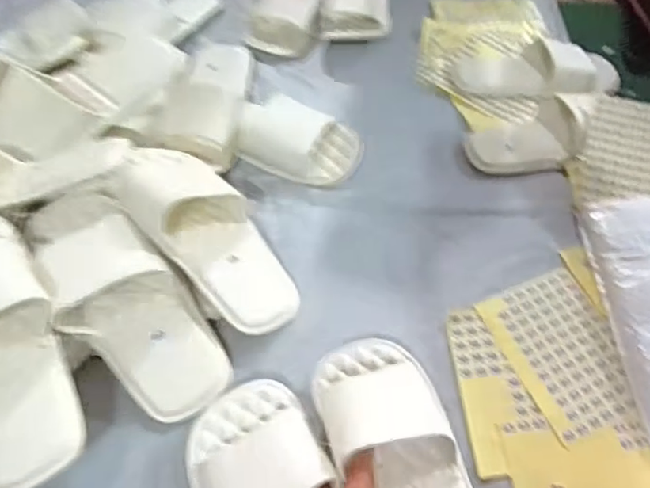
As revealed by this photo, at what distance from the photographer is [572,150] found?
638mm

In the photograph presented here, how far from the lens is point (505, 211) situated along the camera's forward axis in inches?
24.04

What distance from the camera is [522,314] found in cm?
54.0

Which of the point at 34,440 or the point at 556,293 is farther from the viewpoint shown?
the point at 556,293

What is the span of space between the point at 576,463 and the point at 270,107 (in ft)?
1.657

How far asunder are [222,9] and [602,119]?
1.941 feet

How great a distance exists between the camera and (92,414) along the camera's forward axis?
515 millimetres

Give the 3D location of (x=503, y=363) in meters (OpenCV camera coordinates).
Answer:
(0.170, 0.113, 0.514)

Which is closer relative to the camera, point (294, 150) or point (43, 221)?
point (43, 221)

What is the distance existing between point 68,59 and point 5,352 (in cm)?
42.9

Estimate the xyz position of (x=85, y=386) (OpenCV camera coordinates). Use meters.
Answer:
(-0.203, 0.123, 0.529)

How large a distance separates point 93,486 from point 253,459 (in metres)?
0.131

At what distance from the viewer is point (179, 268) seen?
549 mm

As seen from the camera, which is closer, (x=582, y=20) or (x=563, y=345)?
(x=563, y=345)

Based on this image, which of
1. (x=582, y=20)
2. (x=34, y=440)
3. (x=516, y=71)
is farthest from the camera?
(x=582, y=20)

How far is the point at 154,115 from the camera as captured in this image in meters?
0.710

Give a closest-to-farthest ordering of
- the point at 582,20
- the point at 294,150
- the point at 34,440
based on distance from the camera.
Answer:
the point at 34,440 → the point at 294,150 → the point at 582,20

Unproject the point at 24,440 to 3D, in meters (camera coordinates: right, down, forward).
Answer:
(-0.222, 0.148, 0.470)

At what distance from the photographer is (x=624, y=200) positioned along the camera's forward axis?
1.913ft

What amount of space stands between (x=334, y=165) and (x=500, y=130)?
22.1cm

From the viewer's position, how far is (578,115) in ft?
2.072

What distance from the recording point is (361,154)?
26.85 inches

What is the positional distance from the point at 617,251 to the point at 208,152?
1.536ft
